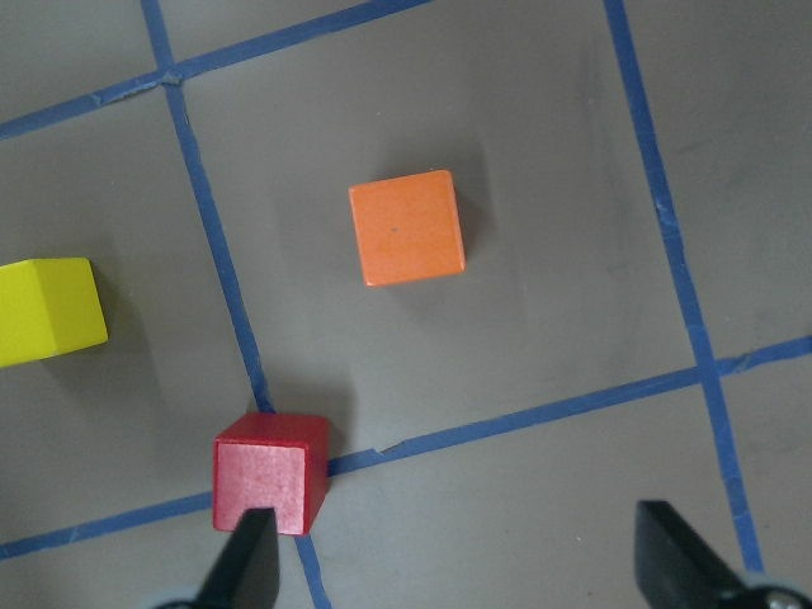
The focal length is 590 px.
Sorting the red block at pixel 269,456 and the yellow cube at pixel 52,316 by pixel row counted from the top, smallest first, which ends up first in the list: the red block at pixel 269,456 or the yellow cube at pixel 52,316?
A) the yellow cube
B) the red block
A
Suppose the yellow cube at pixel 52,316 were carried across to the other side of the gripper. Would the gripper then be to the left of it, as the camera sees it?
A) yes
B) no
A
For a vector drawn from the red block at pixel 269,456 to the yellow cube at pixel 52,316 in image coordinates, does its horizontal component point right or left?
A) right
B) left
B
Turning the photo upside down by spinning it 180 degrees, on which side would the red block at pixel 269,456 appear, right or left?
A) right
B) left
A
